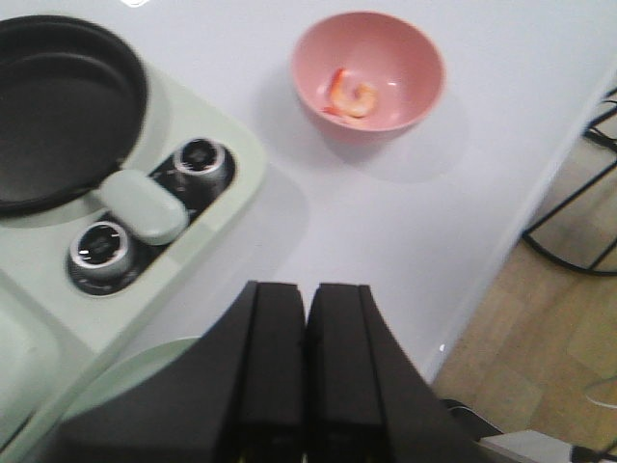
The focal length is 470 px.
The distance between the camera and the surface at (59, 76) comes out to 0.378 m.
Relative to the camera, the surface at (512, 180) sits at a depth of 0.438 m.
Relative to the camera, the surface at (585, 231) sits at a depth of 1.346 m.
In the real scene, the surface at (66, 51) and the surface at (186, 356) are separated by 0.380 m, point to point.
